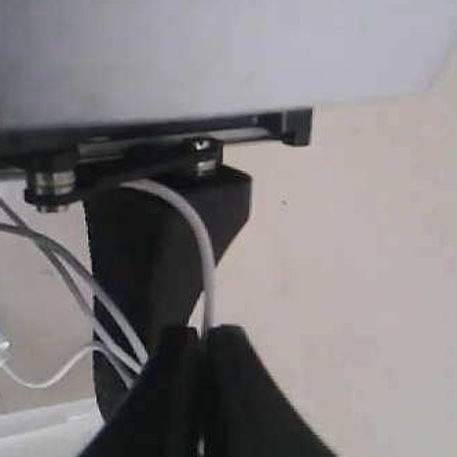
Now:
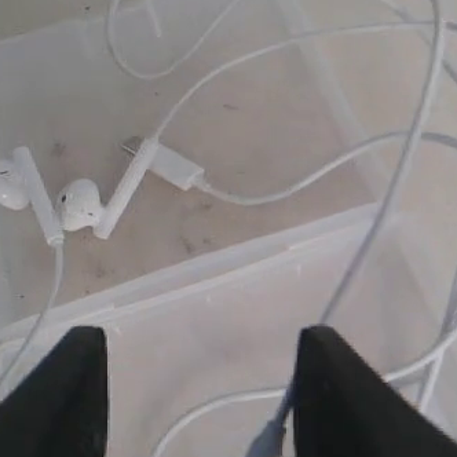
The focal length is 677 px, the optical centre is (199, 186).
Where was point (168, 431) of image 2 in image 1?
out of view
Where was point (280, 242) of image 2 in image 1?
[63, 412]
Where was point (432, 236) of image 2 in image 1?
hidden
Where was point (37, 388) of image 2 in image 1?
on the gripper
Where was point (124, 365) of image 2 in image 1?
out of view
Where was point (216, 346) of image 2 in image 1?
out of view
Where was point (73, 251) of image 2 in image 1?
out of view
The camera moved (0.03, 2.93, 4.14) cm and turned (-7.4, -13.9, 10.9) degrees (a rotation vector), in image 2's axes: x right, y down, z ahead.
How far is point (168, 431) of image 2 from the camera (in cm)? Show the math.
In image 1: out of view, so can't triangulate
Depth by eye ≈ 16.4 cm
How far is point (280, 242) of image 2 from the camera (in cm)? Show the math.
In image 1: (63, 412)
Lens distortion: small
With the camera's turn undone = (63, 412) rotated by (7.4, 13.9, -10.9) degrees = (265, 322)
Disparity in y = 322 − 242 = 80 px
Pixels from centre = 322 − 186 = 136 px
Depth = (focal length × move down − pixels from centre × move ahead) / disparity = (677 × 2.93 − 136 × 4.14) / 80 = (1983.61 − 563.04) / 80 = 1420.57 / 80 = 17.8 cm
